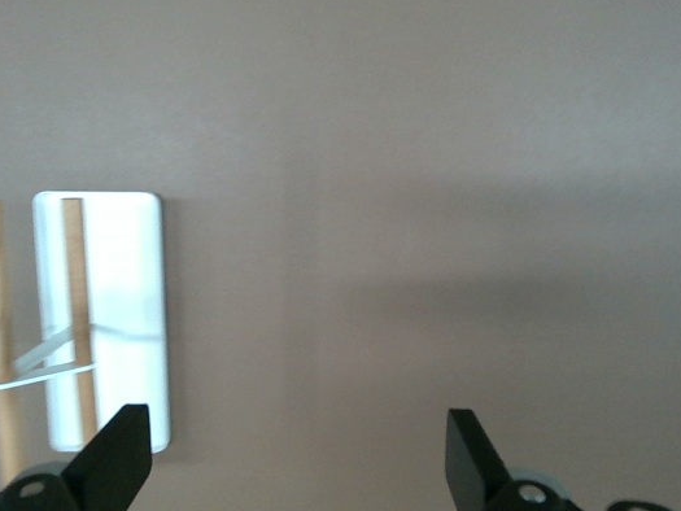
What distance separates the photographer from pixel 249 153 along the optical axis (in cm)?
42.9

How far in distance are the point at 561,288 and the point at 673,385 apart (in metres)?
0.147

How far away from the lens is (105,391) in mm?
457

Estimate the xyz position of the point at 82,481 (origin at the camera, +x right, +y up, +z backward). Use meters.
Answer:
(-0.059, -0.052, -0.114)

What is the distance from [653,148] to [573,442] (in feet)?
0.916

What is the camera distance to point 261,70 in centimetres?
41.8

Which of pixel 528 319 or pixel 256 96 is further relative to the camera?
pixel 528 319

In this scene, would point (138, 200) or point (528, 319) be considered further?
point (528, 319)

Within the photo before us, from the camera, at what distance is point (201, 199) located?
0.434 metres

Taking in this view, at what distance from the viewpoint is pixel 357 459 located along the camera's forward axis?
47.8 cm

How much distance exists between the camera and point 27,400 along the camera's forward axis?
460mm

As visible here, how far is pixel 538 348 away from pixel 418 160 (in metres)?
0.205

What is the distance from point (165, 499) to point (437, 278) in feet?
1.096

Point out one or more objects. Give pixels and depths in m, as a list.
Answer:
- rack (118, 306): 0.445 m

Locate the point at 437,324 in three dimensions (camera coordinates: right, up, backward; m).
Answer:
(0.088, -0.063, -0.458)

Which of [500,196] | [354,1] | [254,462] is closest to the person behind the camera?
[354,1]

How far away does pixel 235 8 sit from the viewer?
0.409m

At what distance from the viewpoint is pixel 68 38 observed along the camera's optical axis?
409mm
